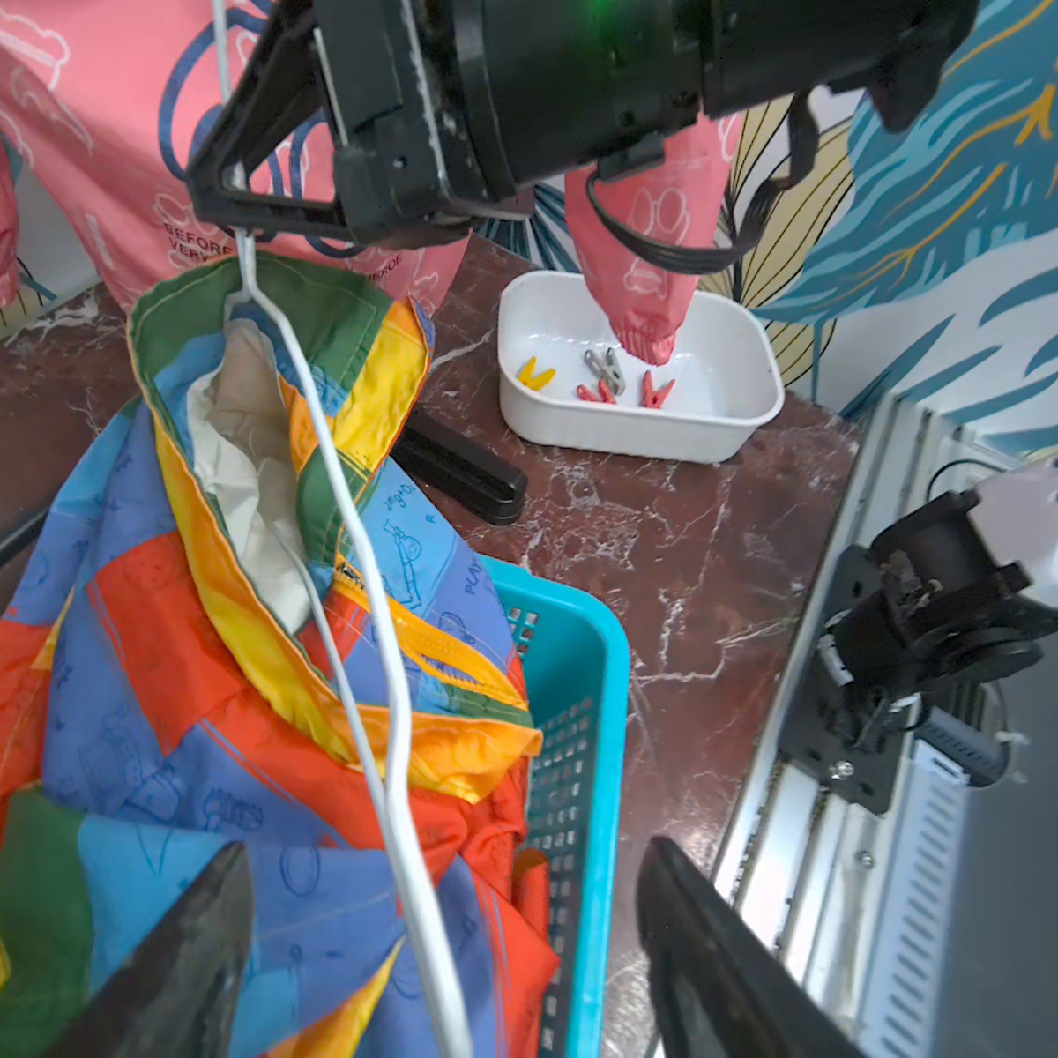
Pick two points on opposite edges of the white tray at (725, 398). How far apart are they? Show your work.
True span ≈ 25.3 cm
Opposite edges: (498, 350), (783, 388)
Span in the image = √((783 − 498)² + (388 − 350)²) = 288 px
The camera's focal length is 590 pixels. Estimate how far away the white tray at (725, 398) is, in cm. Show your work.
Depth = focal length × true span / span in the image = 590 × 25.3 / 288 = 51.8 cm
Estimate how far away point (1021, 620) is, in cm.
31.5
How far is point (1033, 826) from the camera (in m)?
0.395
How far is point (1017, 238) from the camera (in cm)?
48.5
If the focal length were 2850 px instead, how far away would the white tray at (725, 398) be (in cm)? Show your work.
Depth = focal length × true span / span in the image = 2850 × 25.3 / 288 = 250.4 cm
